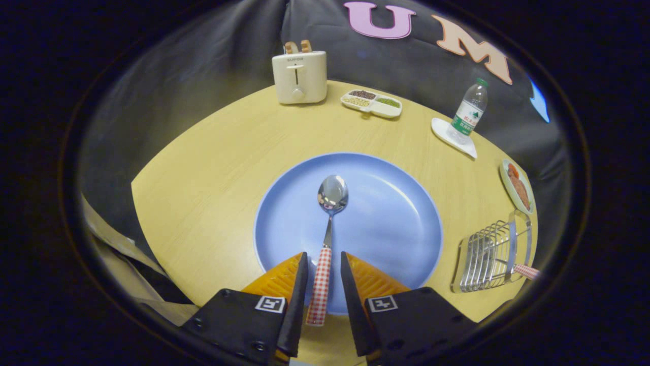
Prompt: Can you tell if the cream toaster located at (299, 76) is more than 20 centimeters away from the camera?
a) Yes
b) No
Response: a) Yes

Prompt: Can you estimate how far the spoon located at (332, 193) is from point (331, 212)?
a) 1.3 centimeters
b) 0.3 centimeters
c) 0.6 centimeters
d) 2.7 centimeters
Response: d) 2.7 centimeters

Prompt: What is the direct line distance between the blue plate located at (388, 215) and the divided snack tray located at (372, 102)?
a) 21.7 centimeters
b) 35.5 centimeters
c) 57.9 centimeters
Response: b) 35.5 centimeters

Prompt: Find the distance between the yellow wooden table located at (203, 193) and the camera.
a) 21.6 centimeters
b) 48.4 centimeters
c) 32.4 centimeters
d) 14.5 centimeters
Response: a) 21.6 centimeters

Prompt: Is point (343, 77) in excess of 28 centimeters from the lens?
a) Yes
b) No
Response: a) Yes

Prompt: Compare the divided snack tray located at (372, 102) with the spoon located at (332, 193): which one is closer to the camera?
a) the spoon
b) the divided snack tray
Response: a) the spoon

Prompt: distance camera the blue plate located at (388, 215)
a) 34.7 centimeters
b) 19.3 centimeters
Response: b) 19.3 centimeters

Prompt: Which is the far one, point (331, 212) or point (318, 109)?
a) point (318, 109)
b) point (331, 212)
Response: a) point (318, 109)

